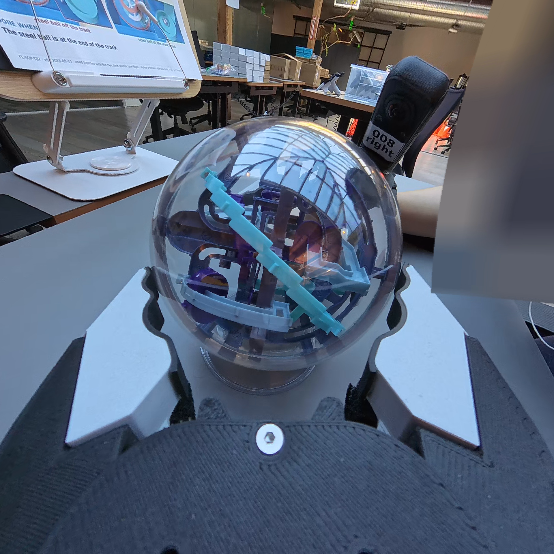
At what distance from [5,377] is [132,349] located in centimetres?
17.3

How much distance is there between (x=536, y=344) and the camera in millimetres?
273

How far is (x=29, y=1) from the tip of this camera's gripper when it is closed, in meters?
0.361

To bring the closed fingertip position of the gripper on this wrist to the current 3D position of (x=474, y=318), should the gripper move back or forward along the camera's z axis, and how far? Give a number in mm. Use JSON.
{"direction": "forward", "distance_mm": 136}

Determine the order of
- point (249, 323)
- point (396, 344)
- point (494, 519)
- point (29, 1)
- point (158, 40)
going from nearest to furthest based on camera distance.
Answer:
point (494, 519)
point (396, 344)
point (249, 323)
point (29, 1)
point (158, 40)

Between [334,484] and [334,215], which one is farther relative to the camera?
[334,215]

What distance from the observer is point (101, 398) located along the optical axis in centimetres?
6.2

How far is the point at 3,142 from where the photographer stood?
2.841 feet

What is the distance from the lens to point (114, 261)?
0.259m

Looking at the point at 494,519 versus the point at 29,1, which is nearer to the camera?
the point at 494,519

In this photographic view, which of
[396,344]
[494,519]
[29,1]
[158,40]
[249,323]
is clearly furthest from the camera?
[158,40]

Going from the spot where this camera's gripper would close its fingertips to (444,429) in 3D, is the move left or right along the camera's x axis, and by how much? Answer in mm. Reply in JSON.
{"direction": "right", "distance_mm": 40}

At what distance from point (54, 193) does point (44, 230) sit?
99 mm

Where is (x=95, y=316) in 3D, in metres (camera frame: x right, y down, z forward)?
(-0.162, 0.035, 0.207)

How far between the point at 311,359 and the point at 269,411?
84 mm

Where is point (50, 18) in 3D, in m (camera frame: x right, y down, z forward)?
(-0.236, -0.269, 0.242)

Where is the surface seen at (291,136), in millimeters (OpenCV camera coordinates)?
(7, -72, 119)

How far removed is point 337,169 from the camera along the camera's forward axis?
117mm

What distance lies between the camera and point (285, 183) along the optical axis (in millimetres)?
112

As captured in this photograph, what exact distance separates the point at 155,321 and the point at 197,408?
4.07 inches

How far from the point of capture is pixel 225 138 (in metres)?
0.118

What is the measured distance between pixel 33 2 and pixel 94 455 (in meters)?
0.412

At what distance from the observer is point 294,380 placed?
0.636 ft

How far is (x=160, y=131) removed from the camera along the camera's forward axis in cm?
222.0

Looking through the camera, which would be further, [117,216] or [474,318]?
[117,216]

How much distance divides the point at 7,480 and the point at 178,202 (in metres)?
0.103

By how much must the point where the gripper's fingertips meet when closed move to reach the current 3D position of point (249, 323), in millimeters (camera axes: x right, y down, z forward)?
(-13, 36, -43)
